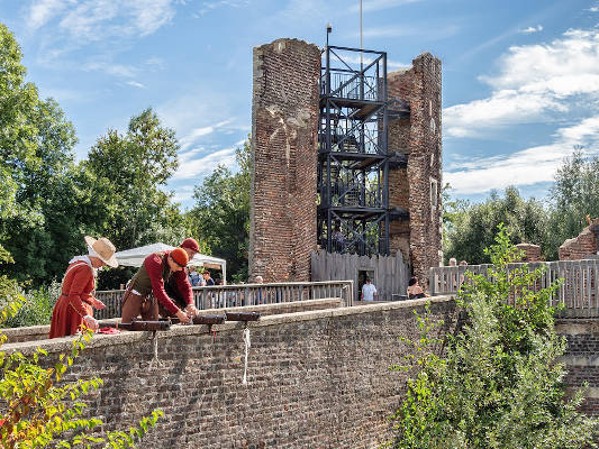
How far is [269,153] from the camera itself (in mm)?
23604

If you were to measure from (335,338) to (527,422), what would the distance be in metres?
4.49

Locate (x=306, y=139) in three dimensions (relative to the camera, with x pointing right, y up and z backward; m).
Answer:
(0.23, 2.84, -24.70)

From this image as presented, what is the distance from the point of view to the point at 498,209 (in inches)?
1880

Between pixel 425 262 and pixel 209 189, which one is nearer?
pixel 425 262

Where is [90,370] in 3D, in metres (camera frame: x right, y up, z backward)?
(-2.10, -1.47, -7.42)

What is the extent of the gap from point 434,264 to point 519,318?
43.1 feet

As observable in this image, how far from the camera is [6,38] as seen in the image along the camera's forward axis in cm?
3244

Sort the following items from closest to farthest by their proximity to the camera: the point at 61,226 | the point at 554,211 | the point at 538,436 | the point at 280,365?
the point at 280,365 → the point at 538,436 → the point at 61,226 → the point at 554,211

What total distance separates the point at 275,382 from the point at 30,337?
3.36 metres

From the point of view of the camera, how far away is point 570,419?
14.2 meters

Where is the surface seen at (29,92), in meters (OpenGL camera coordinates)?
(-11.97, 5.86, -32.87)

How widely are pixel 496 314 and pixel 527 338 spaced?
82 cm

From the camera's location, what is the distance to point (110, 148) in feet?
126

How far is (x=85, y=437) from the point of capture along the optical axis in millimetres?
6578

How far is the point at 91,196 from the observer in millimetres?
35099

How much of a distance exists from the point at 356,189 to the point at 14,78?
1609 cm

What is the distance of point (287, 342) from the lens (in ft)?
34.6

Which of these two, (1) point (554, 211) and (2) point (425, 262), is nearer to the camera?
(2) point (425, 262)

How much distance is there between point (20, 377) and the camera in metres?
6.29

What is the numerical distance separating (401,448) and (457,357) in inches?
94.0

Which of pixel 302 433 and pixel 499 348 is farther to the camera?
pixel 499 348

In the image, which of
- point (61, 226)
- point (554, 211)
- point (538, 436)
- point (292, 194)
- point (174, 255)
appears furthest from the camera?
point (554, 211)
